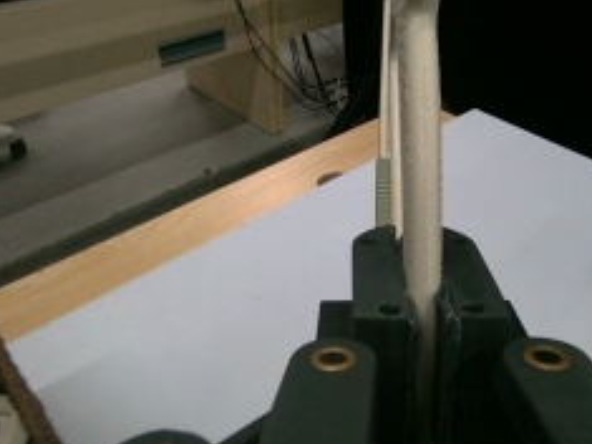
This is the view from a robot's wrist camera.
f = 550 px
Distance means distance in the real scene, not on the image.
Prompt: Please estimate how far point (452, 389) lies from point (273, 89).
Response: 182.9 cm.

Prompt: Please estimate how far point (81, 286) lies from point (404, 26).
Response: 50.4 cm.

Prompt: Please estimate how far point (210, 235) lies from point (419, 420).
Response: 51.4 cm.

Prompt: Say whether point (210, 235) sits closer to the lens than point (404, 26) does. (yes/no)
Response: No.

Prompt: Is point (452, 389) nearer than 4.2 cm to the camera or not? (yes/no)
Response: No.

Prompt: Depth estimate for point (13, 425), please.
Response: 37.9 cm.

